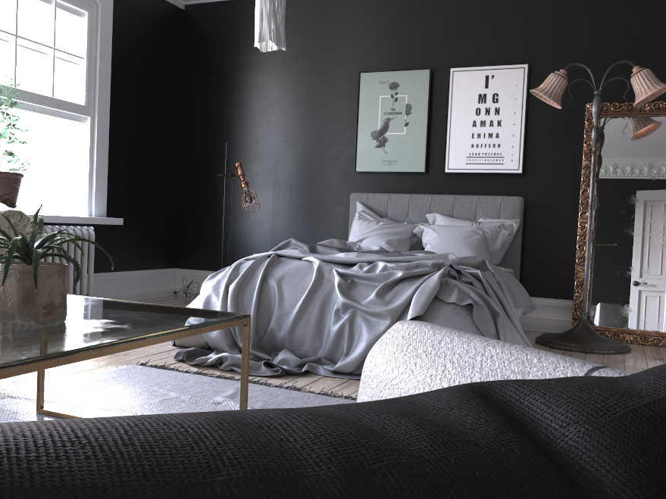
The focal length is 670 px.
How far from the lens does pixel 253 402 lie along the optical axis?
11.2 ft

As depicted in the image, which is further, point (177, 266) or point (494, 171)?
point (177, 266)

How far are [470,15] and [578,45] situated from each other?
1096 mm

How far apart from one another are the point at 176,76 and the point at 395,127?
9.29ft

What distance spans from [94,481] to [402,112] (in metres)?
6.99

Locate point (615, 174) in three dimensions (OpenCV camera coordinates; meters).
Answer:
(2.60, -0.69, 6.22)

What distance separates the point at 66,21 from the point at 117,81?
91 centimetres

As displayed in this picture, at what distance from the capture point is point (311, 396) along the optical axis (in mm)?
3605

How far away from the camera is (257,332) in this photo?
4.48 metres

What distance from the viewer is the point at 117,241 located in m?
7.24

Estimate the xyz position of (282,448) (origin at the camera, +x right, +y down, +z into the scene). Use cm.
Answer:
(-2, 9, 32)

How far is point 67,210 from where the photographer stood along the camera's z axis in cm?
688

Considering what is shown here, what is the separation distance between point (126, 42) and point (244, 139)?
1.65 meters

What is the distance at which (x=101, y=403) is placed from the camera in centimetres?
327

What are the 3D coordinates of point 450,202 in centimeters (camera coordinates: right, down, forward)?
(117, -47, 673)

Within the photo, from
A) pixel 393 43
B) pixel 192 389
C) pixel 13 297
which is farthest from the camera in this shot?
pixel 393 43

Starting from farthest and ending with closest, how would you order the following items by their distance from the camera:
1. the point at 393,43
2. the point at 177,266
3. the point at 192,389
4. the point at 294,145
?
the point at 177,266
the point at 294,145
the point at 393,43
the point at 192,389

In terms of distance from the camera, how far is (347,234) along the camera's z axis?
7.34m

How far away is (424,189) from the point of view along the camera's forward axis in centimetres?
700

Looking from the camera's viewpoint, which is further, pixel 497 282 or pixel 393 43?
pixel 393 43

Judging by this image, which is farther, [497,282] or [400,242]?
[400,242]

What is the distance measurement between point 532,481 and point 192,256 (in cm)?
801

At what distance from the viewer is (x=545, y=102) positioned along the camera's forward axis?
257 inches
